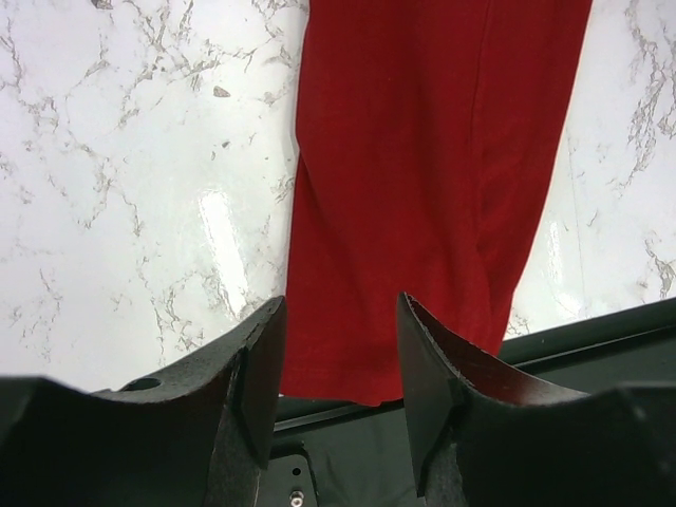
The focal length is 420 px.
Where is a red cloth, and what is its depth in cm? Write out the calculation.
Pixel: (433, 100)
Opposite edges: (295, 191), (541, 205)
Apparent span = √((541 - 295)² + (205 - 191)²) = 246 px
Physical span ≈ 17.9 cm
Distance from the camera = focal length · physical span / apparent span = 420 · 17.9 / 246 = 30.6 cm
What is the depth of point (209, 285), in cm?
28.6
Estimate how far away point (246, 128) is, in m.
0.274
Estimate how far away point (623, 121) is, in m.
0.306
